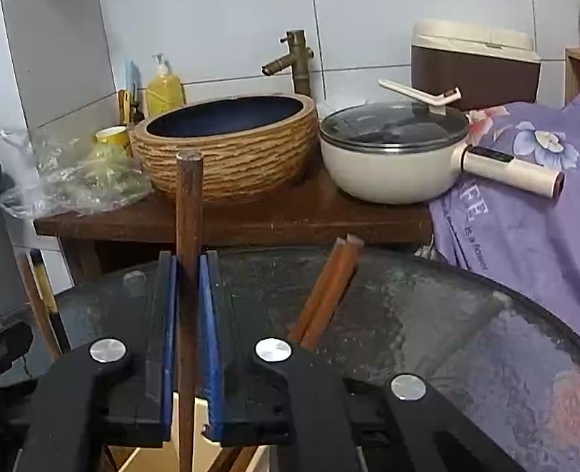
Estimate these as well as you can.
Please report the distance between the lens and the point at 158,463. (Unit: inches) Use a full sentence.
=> Judging by eye, the point at 158,463 is 9.5 in from the camera.
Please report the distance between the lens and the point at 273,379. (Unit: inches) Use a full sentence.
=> Judging by eye, the point at 273,379 is 3.2 in from the camera.
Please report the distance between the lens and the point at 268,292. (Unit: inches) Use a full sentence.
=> Judging by eye, the point at 268,292 is 23.1 in from the camera.
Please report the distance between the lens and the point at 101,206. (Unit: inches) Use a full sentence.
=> Judging by eye, the point at 101,206 is 33.5 in from the camera.
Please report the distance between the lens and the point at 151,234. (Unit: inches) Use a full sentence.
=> Judging by eye, the point at 151,234 is 31.2 in from the camera.
